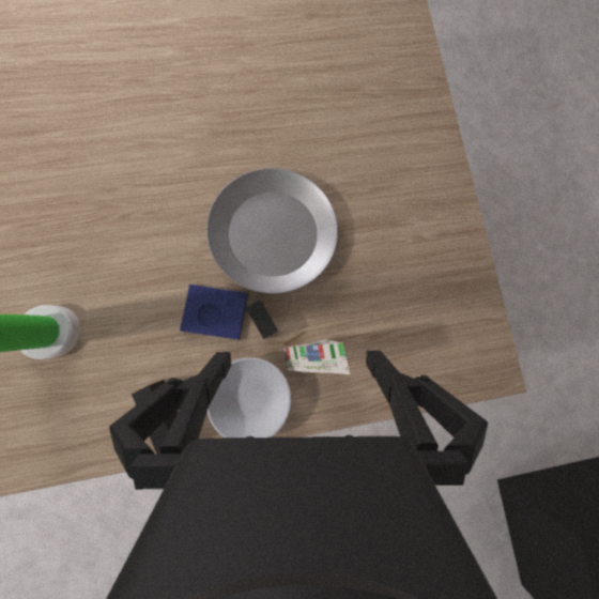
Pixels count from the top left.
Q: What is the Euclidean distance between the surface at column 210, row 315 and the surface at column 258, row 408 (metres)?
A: approx. 0.185m
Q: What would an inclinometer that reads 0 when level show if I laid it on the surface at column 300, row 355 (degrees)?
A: approx. 59°
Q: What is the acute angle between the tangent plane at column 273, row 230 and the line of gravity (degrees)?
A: approx. 90°
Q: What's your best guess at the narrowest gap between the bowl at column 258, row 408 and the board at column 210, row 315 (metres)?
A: approx. 0.038m
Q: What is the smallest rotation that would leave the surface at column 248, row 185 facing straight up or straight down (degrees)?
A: approx. 31°
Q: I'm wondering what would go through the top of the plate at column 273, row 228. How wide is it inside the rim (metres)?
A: approx. 0.236m
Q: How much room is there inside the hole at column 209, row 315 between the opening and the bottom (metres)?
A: approx. 0.005m
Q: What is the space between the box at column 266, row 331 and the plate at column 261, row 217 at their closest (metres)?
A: approx. 0.014m
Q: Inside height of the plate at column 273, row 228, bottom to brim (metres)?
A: approx. 0.022m
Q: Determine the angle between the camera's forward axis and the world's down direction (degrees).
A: approx. 8°
